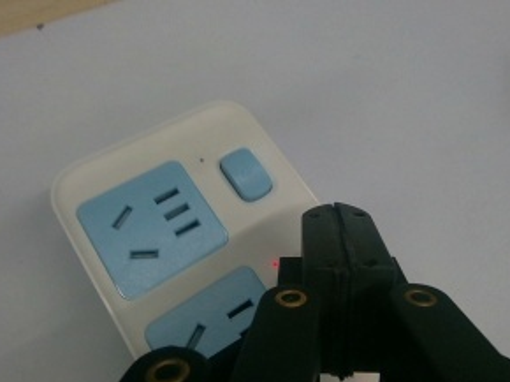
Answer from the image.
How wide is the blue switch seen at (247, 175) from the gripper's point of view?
0.011 m
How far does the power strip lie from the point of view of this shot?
0.117 m
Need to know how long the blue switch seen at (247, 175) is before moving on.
0.018 m
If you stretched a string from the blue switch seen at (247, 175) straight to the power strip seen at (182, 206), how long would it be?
0.023 m
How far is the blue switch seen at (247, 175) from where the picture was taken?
0.124 m
